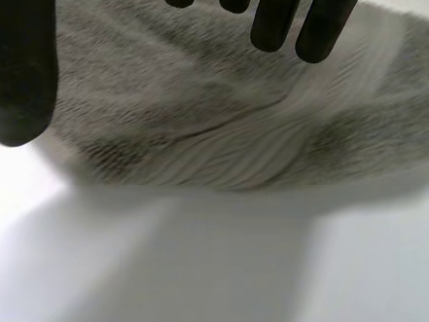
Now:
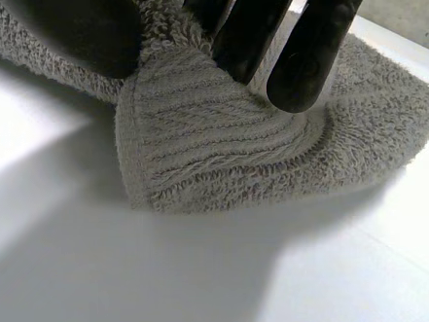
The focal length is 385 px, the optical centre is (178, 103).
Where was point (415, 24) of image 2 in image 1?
out of view
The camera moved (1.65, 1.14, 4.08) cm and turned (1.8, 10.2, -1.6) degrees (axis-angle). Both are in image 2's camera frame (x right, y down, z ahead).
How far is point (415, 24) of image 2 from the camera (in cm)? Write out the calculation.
Match in image 1: out of view, so can't triangulate
Depth by eye ≈ 59.2 cm
